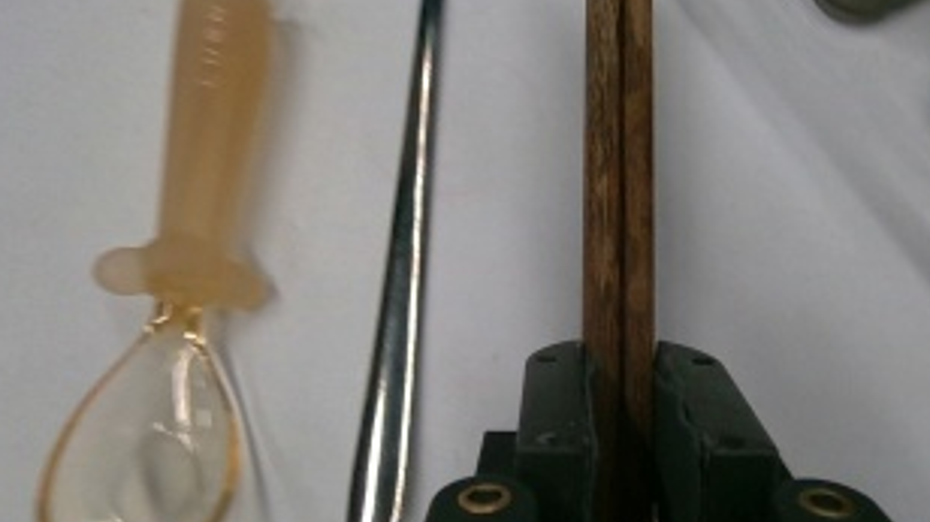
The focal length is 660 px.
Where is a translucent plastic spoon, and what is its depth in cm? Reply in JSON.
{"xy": [146, 460], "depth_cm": 11.8}
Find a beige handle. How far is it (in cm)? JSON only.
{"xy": [185, 270], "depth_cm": 12.3}
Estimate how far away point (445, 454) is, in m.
0.119
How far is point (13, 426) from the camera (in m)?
0.120
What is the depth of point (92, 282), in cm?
13.1
